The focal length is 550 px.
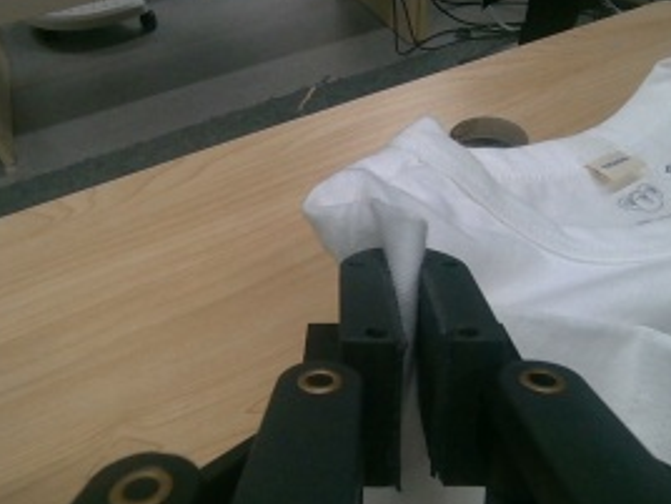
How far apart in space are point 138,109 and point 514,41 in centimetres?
107.9

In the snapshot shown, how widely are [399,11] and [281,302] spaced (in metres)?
1.437

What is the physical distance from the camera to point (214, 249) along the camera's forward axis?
0.298 meters

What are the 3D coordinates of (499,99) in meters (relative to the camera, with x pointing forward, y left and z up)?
(0.370, -0.112, 0.104)

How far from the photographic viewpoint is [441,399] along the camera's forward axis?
0.079 m

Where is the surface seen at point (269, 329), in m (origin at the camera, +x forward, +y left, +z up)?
(0.260, 0.032, -0.037)

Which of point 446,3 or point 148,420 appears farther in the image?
point 446,3

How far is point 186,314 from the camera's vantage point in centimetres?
27.0

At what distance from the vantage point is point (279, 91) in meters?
1.496

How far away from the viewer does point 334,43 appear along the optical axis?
1.638 m

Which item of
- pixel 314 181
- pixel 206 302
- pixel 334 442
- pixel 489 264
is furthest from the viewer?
pixel 314 181

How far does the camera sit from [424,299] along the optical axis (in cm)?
9.4

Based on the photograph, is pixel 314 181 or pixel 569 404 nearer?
pixel 569 404

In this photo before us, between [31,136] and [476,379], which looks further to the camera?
[31,136]

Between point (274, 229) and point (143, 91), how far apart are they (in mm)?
1418

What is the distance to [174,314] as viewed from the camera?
0.271 m

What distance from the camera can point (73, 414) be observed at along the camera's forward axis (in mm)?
239

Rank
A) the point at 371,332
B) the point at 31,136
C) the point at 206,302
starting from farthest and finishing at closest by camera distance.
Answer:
1. the point at 31,136
2. the point at 206,302
3. the point at 371,332

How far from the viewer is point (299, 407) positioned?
67mm

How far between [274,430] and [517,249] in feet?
0.317

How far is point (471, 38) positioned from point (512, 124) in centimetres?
138.3

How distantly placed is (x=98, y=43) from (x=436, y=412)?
1.976 m

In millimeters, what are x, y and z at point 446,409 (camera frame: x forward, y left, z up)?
(79, -16, -23)
